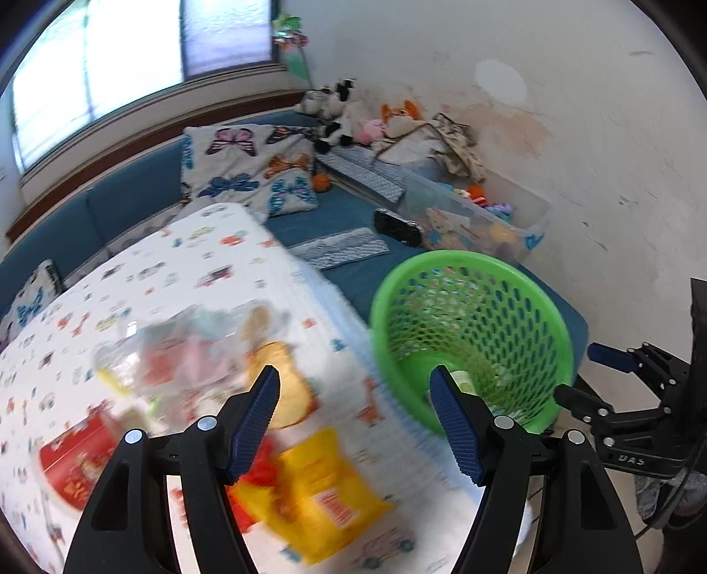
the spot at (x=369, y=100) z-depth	1015 millimetres.
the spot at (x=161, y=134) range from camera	907 millimetres.
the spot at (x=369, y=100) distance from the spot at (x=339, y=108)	159 millimetres.
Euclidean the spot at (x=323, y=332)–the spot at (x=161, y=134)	1403 millimetres.
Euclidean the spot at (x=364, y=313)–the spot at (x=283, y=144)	837 millimetres.
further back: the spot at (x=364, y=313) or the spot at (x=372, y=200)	The spot at (x=372, y=200).
